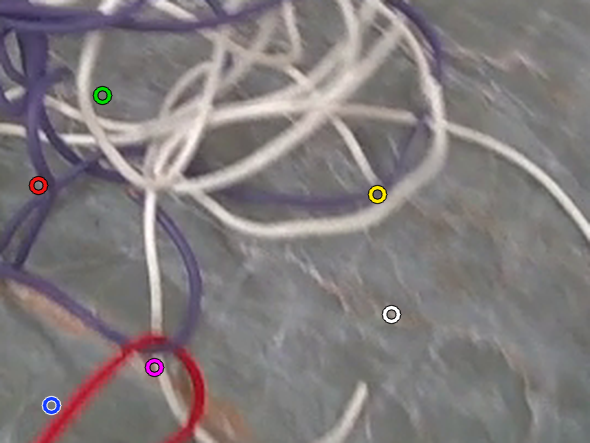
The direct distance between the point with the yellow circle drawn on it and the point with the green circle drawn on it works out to six centimetres.
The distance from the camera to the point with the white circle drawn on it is sixteen centimetres.
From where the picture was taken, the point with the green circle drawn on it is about seventeen centimetres away.
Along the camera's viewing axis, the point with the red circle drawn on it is sixteen centimetres out.
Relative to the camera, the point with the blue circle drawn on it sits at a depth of fifteen centimetres.
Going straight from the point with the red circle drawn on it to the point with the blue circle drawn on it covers four centimetres.
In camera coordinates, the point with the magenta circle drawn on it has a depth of fifteen centimetres.
